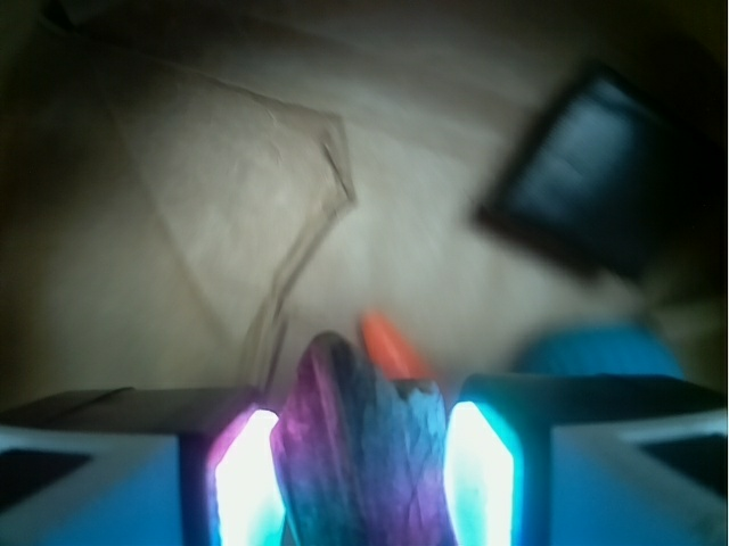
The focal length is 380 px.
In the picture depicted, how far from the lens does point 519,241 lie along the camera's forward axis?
12.4 centimetres

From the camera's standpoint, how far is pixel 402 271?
124mm

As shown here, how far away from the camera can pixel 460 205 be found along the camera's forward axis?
0.408 ft

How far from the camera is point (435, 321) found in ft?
0.41

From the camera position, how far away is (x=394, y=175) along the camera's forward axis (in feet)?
0.41

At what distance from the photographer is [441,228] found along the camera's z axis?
4.91 inches

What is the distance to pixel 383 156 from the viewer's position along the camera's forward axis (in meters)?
0.12

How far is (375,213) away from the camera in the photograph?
12.4 cm

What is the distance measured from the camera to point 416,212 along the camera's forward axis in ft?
0.41
